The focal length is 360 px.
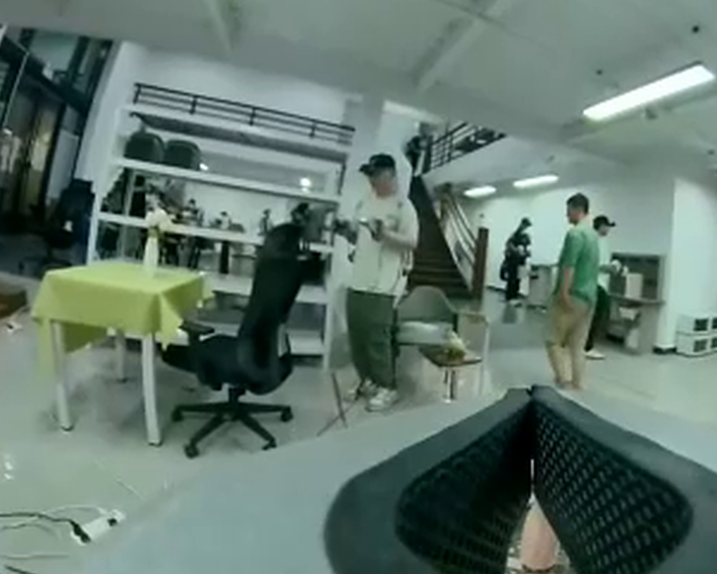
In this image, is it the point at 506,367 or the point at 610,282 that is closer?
the point at 506,367

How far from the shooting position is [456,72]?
119.83 inches

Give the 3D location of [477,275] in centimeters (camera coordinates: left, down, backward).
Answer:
(-180.8, -15.3, -546.1)

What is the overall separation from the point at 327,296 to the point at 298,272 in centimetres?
125.1

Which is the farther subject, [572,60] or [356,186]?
[356,186]

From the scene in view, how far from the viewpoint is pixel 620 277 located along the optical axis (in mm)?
3835

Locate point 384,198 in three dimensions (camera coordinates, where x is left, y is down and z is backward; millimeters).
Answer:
(-151, -566, -2355)

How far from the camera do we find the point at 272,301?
1808 millimetres

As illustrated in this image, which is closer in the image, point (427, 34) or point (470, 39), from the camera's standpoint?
point (470, 39)

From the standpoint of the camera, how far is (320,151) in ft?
10.18

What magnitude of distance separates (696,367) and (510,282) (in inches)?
113.77

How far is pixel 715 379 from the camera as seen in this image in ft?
7.79

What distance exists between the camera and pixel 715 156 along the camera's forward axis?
2988 millimetres

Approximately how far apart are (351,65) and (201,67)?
5919 millimetres

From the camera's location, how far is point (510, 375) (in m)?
3.12

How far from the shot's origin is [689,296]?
10.965 feet

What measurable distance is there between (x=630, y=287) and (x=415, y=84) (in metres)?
3.56

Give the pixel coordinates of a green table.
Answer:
(117, 301)
